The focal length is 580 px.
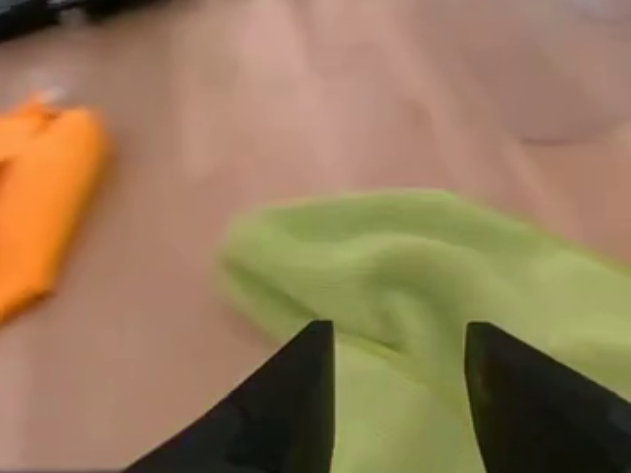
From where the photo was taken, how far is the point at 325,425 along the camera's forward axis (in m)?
0.086

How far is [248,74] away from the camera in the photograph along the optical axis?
415 mm

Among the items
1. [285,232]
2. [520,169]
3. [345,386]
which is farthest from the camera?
[520,169]

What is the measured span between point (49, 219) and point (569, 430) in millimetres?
332

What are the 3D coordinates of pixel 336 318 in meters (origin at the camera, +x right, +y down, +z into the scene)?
(0.009, 0.035, 0.245)

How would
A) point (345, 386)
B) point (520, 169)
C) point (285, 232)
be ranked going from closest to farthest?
point (345, 386) → point (285, 232) → point (520, 169)

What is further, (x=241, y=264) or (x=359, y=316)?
(x=241, y=264)

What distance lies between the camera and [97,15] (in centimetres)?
51.7

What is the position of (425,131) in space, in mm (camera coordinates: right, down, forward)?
(65, -61, 341)

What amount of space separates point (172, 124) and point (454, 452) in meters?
0.285

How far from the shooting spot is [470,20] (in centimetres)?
39.6

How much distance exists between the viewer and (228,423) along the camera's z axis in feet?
0.216

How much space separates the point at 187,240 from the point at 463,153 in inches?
6.38

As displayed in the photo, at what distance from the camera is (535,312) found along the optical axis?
0.253m

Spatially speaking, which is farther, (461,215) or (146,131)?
(146,131)

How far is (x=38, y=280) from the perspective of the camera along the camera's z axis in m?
0.325

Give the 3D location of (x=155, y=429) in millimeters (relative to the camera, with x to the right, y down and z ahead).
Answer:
(-72, 87, 264)

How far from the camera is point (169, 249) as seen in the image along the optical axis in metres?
0.330

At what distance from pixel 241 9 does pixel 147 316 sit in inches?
10.96

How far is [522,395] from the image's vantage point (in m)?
0.080

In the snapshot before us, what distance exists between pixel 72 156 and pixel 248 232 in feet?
0.497

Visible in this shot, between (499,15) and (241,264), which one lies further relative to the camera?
(499,15)

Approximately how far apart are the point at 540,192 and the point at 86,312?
247 millimetres
